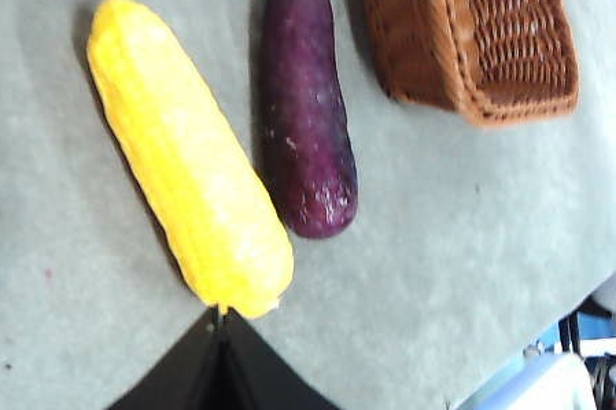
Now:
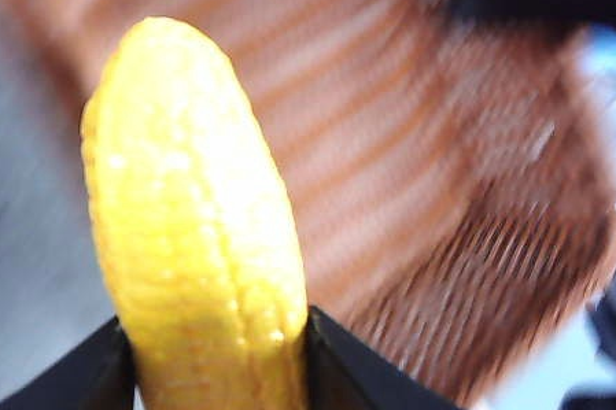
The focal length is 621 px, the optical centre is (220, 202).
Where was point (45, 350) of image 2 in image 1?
[371, 145]
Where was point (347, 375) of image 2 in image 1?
on the gripper
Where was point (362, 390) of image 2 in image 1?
on the gripper
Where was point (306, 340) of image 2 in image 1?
on the gripper
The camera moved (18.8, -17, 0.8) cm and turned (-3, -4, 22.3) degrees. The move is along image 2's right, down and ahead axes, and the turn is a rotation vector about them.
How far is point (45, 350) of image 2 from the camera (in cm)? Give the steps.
In image 1: (371, 145)
Lens distortion: small
Corrected for the turn = (371, 145) rotated by (3, 4, -22.3) degrees = (378, 48)
Disparity in x = 378 − 45 = 333 px
Pixels from centre = 378 − 220 = 158 px
Depth = (focal length × move right − pixels from centre × move ahead) / disparity = (621 × 18.8 − 158 × 0.8) / 333 = (11674.8 − 126.4) / 333 = 11548.4 / 333 = 34.7 cm
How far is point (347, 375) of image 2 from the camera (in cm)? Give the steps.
In image 1: it moves with the camera, so can't triangulate
Depth by eye ≈ 9.7 cm
